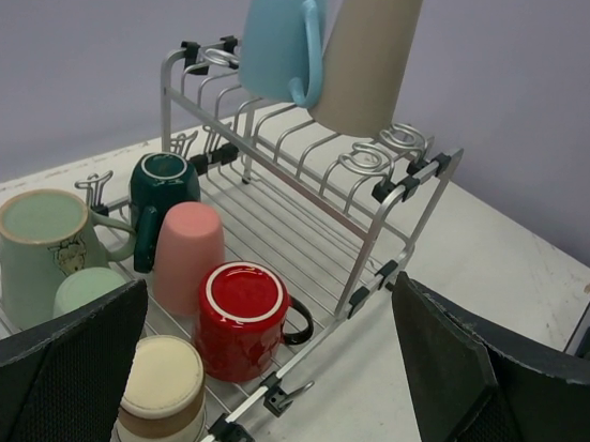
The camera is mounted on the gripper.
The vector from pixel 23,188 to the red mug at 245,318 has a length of 44.6 centimetres.
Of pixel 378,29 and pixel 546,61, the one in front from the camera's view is pixel 378,29.
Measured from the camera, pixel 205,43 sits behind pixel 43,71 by 17.2 centimetres.
